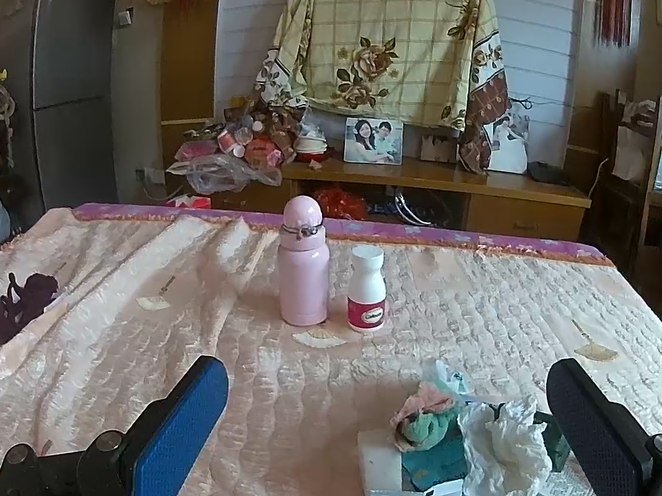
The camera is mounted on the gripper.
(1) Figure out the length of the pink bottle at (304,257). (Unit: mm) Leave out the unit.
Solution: 172
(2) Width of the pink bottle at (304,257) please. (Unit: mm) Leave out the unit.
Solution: 65
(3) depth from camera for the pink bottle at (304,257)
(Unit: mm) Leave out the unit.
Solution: 459
